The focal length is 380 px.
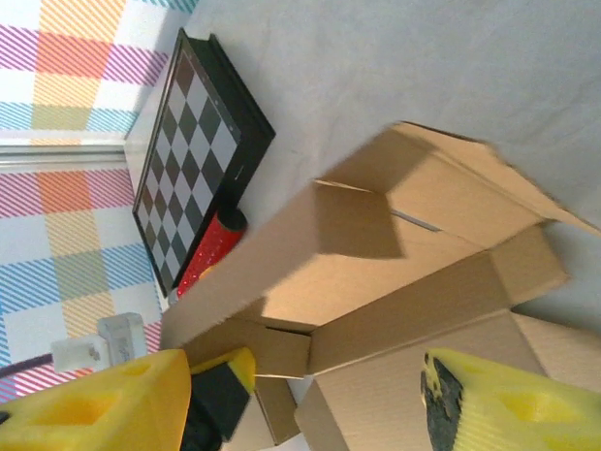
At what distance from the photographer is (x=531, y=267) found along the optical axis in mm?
215

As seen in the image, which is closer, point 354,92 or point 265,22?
point 354,92

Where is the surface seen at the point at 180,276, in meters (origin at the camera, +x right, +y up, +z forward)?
(-0.177, -0.076, 0.561)

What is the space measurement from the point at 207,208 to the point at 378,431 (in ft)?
0.969

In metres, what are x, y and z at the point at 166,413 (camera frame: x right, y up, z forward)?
(-0.028, -0.040, 0.079)

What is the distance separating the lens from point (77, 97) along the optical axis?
2.057 ft

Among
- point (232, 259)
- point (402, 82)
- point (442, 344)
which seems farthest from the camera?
point (402, 82)

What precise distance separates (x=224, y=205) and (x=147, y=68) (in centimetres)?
30.8

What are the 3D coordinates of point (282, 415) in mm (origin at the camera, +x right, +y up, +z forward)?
(-20, -214, 427)

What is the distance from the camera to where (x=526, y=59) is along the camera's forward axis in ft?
0.710

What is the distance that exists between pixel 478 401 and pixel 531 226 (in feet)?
0.603

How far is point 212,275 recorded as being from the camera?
0.232 meters

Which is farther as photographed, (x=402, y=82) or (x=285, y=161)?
(x=285, y=161)

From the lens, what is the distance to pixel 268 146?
41.3cm

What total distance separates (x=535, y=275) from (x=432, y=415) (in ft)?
0.530

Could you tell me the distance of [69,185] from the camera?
777 millimetres

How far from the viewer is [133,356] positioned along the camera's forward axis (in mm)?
256

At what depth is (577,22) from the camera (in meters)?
0.197

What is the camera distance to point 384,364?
28.9 centimetres

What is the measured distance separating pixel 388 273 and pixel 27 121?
27.34 inches

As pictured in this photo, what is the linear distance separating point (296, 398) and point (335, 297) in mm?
211

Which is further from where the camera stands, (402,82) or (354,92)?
(354,92)

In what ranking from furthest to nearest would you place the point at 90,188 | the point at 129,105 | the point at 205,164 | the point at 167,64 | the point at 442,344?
the point at 90,188, the point at 129,105, the point at 167,64, the point at 205,164, the point at 442,344
